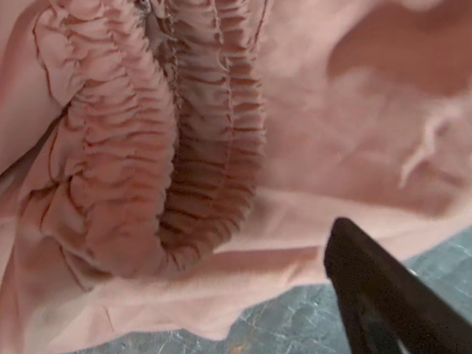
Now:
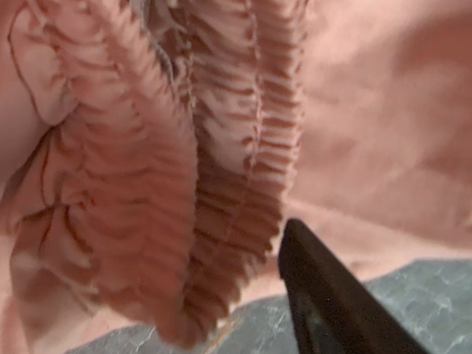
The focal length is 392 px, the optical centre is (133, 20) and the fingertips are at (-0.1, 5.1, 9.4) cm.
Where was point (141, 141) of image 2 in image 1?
[132, 107]
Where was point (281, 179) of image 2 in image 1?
[253, 159]
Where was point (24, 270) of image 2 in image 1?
[28, 240]
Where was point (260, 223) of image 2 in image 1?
[237, 200]
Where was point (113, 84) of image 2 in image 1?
[111, 54]
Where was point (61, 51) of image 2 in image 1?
[73, 36]
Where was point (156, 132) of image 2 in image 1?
[143, 97]
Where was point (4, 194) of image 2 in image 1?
[16, 177]
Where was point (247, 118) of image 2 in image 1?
[221, 108]
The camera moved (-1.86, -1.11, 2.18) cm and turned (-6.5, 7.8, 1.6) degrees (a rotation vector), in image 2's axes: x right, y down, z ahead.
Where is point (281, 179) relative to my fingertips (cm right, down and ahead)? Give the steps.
Same point in image 1: (253, 159)
Lens distortion: small
With the camera's turn undone = (253, 159) rotated by (6.5, -7.8, -1.6) degrees = (197, 105)
Parallax in x = 197 - 281 = -84 px
Pixels from centre = 197 - 133 = 64 px
Depth = (focal length * move right - pixels from centre * move ahead) / parallax = (392 * (-1.86) - 64 * 2.18) / (-84) = (-729.12 - 139.52) / (-84) = -868.64 / (-84) = 10.3 cm
Right of the camera: about 3.9 cm
Down from the camera: about 3.9 cm
From the fingertips = (right, down, depth) - fingertips = (3.9, 3.9, 10.3) - (-0.1, 5.1, 9.4) = (4.0, -1.2, 0.9) cm
If I closed now, would that point be between the fingertips? maybe
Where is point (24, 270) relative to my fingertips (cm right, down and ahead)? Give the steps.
Same point in image 1: (28, 240)
Lens distortion: small
With the camera's turn undone = (28, 240) rotated by (6.5, -7.8, -1.6) degrees = (-18, 196)
Parallax in y = 196 - 270 = -74 px
Pixels from centre = 196 - 20 = 176 px
Depth = (focal length * move down - pixels from centre * move ahead) / parallax = (392 * (-1.11) - 176 * 2.18) / (-74) = (-435.12 - 383.68) / (-74) = -818.8 / (-74) = 11.1 cm
Right of the camera: about -3.1 cm
Down from the camera: about 6.6 cm
From the fingertips = (right, down, depth) - fingertips = (-3.1, 6.6, 11.1) - (-0.1, 5.1, 9.4) = (-3.0, 1.5, 1.7) cm
If I closed now, would that point be between the fingertips? no
